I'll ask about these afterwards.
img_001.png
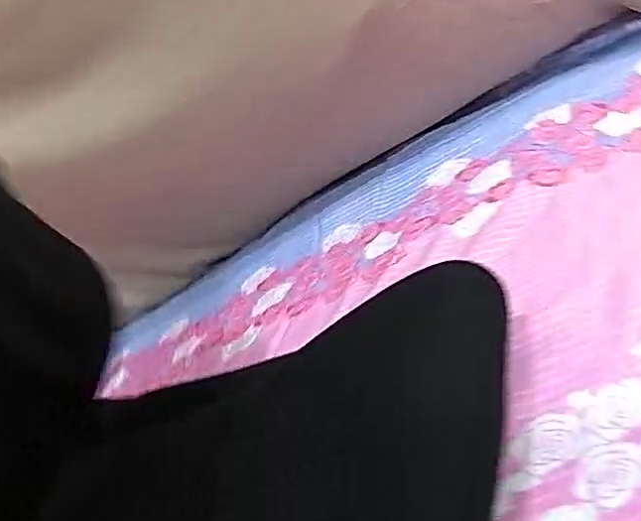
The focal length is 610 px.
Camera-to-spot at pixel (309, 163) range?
56.8 cm
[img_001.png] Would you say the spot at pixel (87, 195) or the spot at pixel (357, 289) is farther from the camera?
the spot at pixel (87, 195)
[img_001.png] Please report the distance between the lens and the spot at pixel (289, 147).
54.6 cm
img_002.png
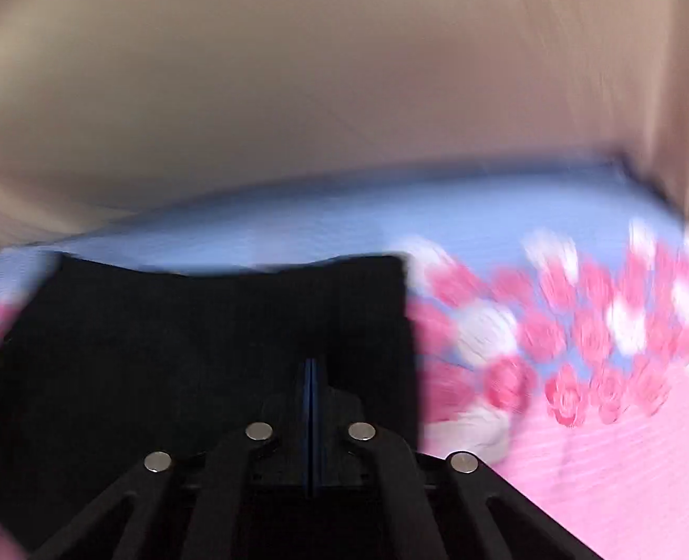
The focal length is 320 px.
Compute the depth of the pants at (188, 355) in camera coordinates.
16.7 cm
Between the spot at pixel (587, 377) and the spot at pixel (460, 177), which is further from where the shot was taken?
the spot at pixel (460, 177)
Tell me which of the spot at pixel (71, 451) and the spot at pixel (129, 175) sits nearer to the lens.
the spot at pixel (71, 451)
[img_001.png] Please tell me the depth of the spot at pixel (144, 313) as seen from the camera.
72.3 cm
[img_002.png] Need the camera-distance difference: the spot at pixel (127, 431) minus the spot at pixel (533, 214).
-5.5 cm
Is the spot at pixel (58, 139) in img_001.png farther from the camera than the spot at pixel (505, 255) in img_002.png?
yes
